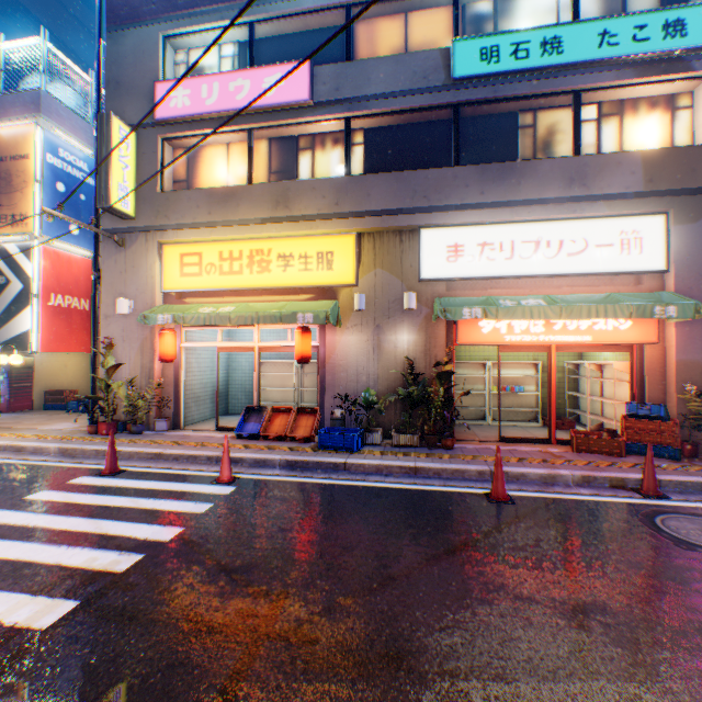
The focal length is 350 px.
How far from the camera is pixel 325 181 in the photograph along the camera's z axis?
360 inches

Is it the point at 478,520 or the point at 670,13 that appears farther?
the point at 670,13

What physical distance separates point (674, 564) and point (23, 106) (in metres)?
23.2

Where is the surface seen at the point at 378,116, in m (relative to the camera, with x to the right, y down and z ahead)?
(0.72, -6.05, 9.07)

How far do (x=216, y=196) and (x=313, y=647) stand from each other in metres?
10.1

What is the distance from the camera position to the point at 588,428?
9711 mm

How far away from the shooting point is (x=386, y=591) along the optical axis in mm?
3414

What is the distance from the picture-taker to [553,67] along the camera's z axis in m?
8.18

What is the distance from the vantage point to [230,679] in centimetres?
248

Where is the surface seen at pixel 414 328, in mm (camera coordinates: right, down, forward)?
(1612, -575, 8969)

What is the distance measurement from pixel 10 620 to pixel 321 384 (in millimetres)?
6827

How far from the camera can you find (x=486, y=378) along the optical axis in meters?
11.1

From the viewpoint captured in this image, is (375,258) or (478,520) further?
(375,258)

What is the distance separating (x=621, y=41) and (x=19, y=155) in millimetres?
20187

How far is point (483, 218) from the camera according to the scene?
8.46 m

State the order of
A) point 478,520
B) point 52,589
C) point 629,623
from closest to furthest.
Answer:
1. point 629,623
2. point 52,589
3. point 478,520

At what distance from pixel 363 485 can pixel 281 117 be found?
9.43m

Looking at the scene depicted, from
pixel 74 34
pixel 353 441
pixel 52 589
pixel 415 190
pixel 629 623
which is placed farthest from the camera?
pixel 74 34

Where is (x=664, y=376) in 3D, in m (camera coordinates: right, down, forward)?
(7.13, 0.59, 7.99)

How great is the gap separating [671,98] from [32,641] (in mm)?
14326

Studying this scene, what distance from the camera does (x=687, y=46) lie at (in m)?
7.73

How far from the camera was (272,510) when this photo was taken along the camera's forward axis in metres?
5.23

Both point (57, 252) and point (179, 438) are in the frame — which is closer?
point (179, 438)
